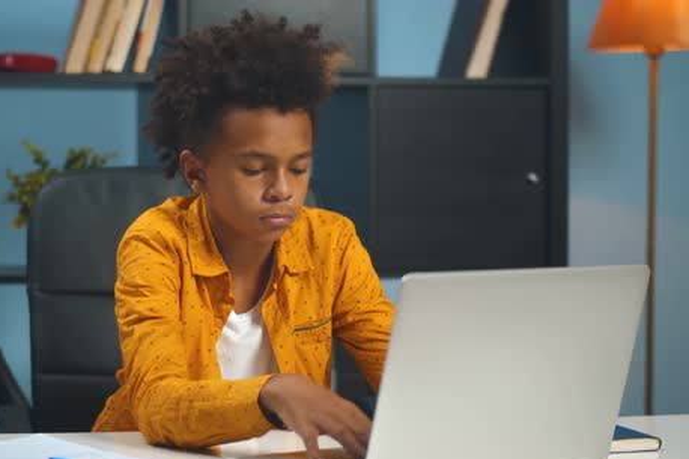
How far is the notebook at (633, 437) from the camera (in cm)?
253.9
